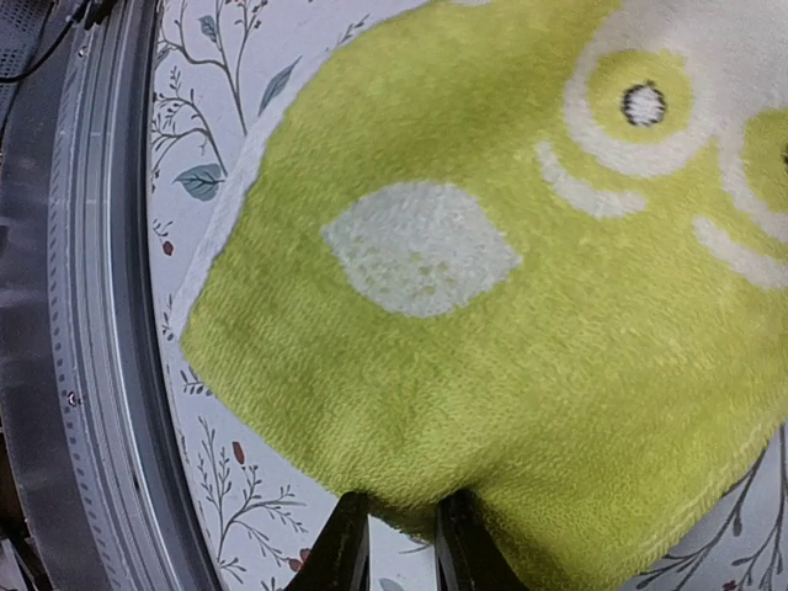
**I need to point straight at the towel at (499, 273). How much left/right, how much up/down? Answer in cm. Use signs: + is right and down.**
+1.9, -5.6

**Along the gripper's forward direction, how far do the fingertips have left to the towel? Answer in cm.**
1.3

